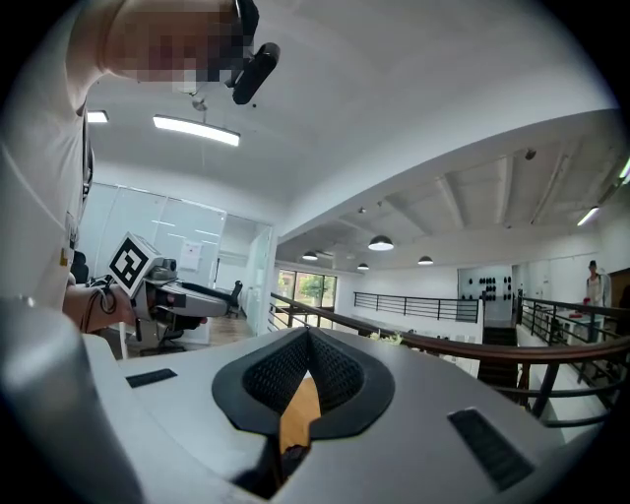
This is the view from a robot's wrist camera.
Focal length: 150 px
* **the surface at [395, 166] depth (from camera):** 3.5 feet
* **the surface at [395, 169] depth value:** 3.5 feet
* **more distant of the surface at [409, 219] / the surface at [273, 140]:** The surface at [409, 219]
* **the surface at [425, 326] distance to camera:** 16.2 feet
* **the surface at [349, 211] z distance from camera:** 5.8 feet
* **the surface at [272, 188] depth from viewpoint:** 10.1 feet
